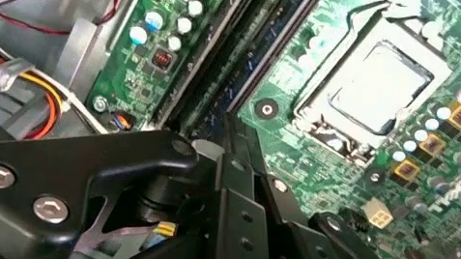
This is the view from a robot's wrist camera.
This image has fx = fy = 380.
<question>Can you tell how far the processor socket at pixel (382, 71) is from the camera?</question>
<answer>18.0 cm</answer>
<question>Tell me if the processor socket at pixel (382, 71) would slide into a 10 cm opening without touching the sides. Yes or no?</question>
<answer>yes</answer>
